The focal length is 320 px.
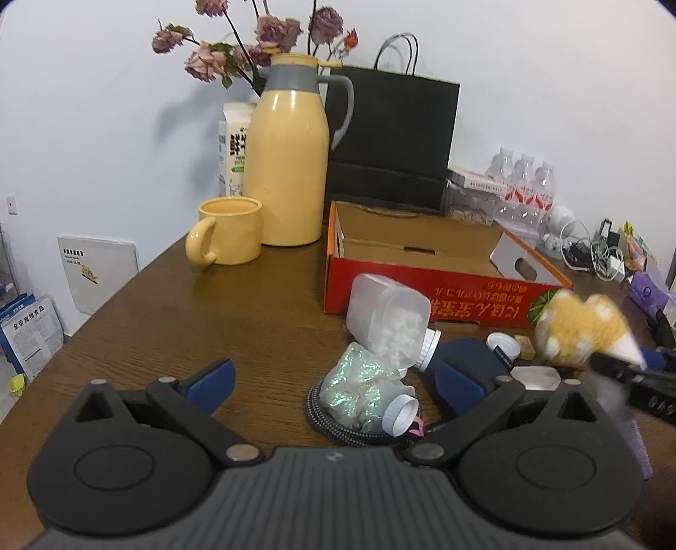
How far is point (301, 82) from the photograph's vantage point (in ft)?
1.35

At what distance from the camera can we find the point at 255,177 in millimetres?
462

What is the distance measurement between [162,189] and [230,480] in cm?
88.1

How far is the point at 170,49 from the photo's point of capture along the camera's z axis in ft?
1.43

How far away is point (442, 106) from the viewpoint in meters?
0.51

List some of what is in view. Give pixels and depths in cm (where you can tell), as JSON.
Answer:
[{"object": "glitter-filled bottle", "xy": [363, 394], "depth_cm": 19.6}, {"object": "black paper bag", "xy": [393, 140], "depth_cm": 55.9}, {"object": "mug", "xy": [228, 237], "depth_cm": 41.4}, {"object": "plush toy", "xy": [583, 330], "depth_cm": 19.5}, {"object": "navy pouch", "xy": [469, 360]}, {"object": "yellow jug", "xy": [287, 169], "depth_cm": 45.4}]

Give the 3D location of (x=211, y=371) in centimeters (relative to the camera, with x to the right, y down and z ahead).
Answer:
(-5.1, 3.6, 11.9)

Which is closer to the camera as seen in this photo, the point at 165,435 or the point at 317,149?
the point at 165,435

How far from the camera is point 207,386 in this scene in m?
0.11

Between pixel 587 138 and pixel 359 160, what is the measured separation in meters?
0.65

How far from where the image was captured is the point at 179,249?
18.41 inches

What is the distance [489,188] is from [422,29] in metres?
0.40

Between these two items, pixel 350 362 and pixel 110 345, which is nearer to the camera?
pixel 350 362

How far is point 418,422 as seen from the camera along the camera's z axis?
199 mm

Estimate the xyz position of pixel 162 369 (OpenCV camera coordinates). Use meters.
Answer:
(-0.157, 0.079, 0.247)

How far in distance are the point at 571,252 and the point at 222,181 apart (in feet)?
2.86

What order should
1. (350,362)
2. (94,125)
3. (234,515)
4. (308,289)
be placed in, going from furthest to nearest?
(94,125) > (308,289) > (350,362) > (234,515)

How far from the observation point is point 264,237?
19.51 inches
